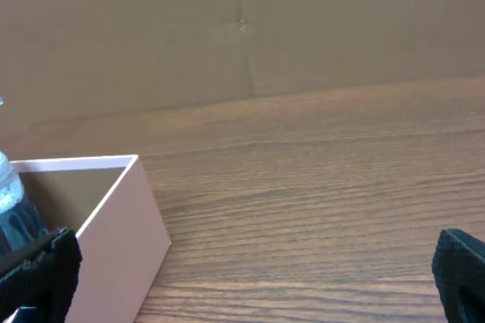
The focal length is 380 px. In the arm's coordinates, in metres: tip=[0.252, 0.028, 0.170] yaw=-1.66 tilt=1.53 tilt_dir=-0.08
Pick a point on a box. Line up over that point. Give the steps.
Box: pixel (89, 192)
Going straight down, the gripper lands: below the picture
Error right in the picture: about -0.177 m
Error up in the picture: about 0.206 m
Picture right, in the arm's axes = (cos(yaw), sin(yaw)) = (cos(-1.66), sin(-1.66)) = (-0.089, -0.996)
Picture up, in the arm's axes = (-sin(yaw), cos(yaw)) = (0.996, -0.089)
Move = error right * picture right + error up * picture up = -0.177 * (-0.089, -0.996) + 0.206 * (0.996, -0.089) = (0.221, 0.158) m
Target = tip + move = (0.252, 0.028) + (0.221, 0.158) = (0.473, 0.186) m
Distance to move = sqrt(0.221^2 + 0.158^2) = 0.272 m
Already lined up (within 0.02 m)? 0.272 >= 0.02, so no
